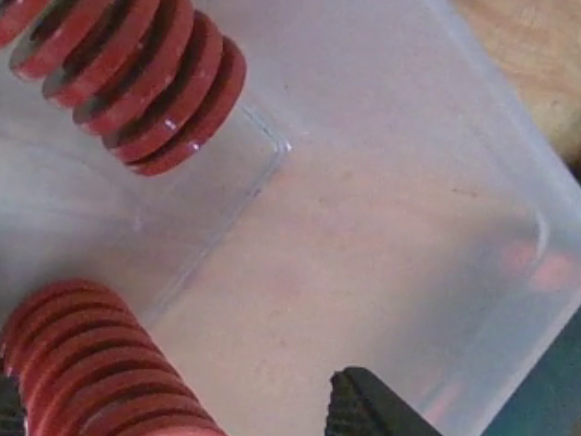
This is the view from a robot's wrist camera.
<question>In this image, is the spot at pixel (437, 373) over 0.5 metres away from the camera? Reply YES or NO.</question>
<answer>NO</answer>
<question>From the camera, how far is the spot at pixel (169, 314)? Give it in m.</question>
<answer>0.163 metres</answer>
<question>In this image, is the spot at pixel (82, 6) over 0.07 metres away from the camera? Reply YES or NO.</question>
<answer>YES</answer>
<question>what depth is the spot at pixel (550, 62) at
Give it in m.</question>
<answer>0.204 metres</answer>
